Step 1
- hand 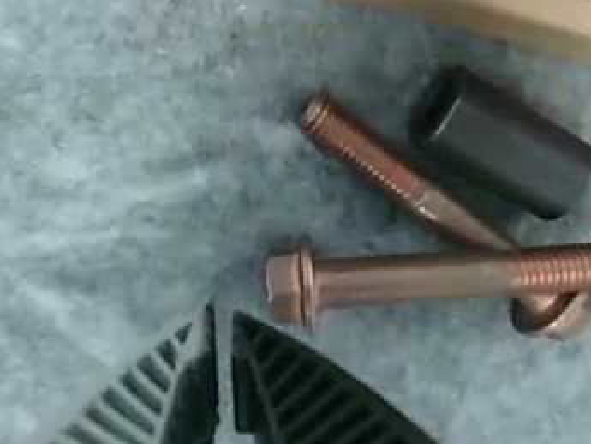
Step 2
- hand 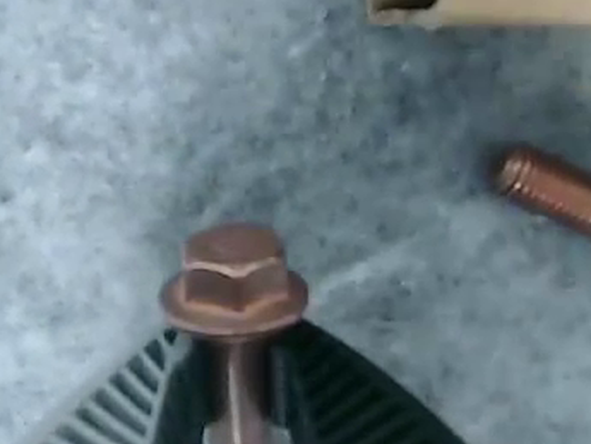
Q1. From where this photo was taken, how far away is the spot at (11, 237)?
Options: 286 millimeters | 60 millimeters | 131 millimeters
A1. 131 millimeters

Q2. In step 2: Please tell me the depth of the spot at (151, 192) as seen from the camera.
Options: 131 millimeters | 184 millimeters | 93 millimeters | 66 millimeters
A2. 131 millimeters

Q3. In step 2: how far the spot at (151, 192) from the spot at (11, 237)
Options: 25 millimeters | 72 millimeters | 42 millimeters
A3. 25 millimeters

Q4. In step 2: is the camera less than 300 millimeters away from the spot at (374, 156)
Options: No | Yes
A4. Yes

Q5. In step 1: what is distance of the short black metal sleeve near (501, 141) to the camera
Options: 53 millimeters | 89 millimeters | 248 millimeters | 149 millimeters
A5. 149 millimeters

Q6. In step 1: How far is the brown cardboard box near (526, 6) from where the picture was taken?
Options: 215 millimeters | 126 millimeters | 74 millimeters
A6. 126 millimeters

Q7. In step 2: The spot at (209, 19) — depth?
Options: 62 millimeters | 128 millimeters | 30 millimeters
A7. 128 millimeters

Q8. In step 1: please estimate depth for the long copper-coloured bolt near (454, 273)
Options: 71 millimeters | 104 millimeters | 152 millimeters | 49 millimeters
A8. 152 millimeters

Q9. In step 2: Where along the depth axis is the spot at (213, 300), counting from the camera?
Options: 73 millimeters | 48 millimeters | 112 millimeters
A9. 112 millimeters

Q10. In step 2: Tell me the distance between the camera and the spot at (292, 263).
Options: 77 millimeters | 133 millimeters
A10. 133 millimeters

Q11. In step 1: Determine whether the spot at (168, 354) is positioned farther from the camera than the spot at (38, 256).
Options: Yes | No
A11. No

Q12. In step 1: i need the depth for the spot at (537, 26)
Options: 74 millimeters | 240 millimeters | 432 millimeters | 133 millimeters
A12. 133 millimeters

